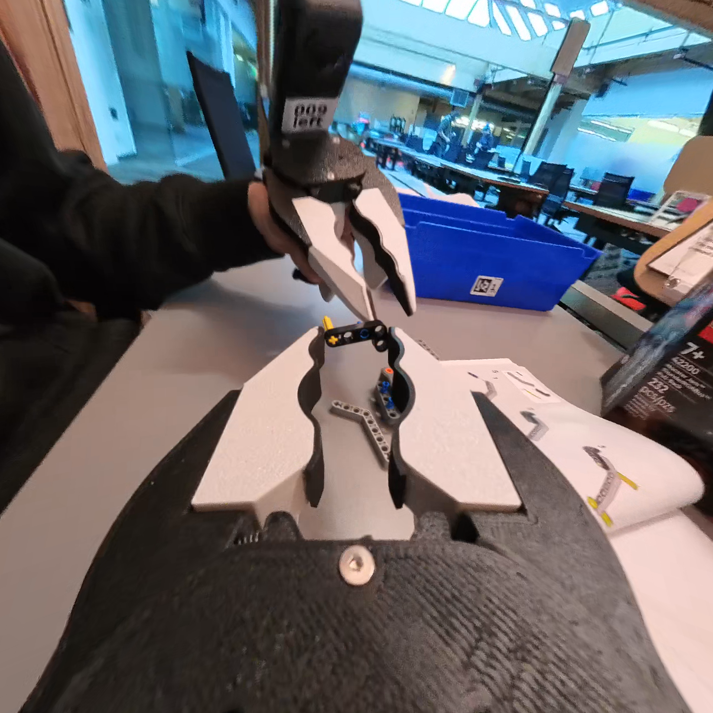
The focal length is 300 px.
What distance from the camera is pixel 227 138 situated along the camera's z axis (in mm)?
1064

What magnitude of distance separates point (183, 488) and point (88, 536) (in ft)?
0.437

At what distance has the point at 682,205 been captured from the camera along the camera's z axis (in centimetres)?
146.8

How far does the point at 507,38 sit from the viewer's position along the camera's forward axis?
4920 millimetres

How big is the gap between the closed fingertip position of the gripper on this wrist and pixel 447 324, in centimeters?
26.5

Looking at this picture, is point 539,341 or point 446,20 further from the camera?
point 446,20

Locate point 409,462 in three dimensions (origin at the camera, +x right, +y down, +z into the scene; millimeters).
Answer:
(13, 25, 71)

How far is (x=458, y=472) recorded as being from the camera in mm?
69

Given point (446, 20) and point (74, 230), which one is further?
point (446, 20)

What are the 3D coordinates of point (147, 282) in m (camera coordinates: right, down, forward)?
(-0.207, -0.073, 0.296)

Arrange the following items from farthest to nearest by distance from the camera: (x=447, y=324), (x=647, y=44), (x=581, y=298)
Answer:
(x=647, y=44)
(x=581, y=298)
(x=447, y=324)

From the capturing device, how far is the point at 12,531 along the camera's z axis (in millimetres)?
140

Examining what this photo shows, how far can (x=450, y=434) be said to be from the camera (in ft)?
0.257

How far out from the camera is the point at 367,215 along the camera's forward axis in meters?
0.212

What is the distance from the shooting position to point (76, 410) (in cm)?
20.1

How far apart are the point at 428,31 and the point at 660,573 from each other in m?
7.369

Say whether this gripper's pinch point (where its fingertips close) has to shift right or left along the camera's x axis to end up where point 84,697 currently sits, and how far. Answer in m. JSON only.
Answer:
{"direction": "left", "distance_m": 0.034}

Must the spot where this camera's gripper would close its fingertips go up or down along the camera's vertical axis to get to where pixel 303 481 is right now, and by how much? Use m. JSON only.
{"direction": "down", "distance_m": 0.044}

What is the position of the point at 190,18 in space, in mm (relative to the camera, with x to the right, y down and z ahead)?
(-2350, -4797, 4239)

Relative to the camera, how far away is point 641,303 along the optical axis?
182.3cm

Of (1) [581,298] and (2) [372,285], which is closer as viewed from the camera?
(2) [372,285]

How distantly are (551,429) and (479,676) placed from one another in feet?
0.769

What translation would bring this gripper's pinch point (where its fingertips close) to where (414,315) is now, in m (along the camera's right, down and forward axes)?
(0.076, -0.038, 0.236)

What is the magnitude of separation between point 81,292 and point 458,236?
1.379ft

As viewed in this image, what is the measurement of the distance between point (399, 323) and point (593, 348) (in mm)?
275

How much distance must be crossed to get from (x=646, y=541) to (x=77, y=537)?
321 mm

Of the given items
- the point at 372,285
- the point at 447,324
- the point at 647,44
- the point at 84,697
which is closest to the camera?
the point at 84,697
